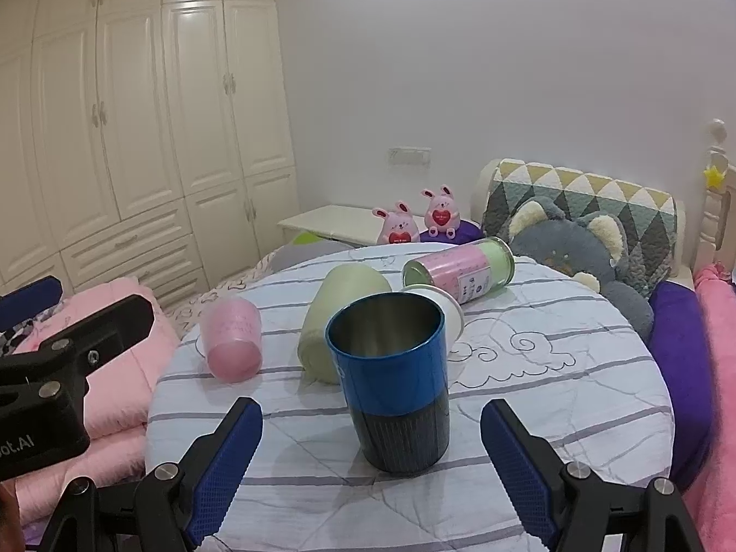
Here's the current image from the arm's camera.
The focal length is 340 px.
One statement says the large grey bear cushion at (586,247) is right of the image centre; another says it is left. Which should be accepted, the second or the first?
The first.

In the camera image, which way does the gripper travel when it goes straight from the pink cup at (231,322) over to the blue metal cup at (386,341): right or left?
Right.

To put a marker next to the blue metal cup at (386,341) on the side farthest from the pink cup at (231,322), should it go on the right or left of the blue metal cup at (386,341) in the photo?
Right.

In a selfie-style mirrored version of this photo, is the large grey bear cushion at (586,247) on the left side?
Yes.

